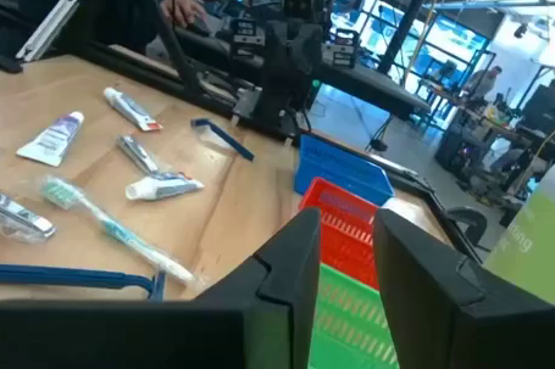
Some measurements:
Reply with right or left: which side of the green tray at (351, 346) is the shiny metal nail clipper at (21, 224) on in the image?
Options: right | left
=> left
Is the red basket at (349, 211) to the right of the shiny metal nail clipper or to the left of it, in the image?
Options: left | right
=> right
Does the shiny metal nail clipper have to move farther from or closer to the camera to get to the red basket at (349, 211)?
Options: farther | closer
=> farther
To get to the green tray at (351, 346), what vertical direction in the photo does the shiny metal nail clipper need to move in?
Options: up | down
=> down
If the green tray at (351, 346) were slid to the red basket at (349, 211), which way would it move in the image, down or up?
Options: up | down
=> up
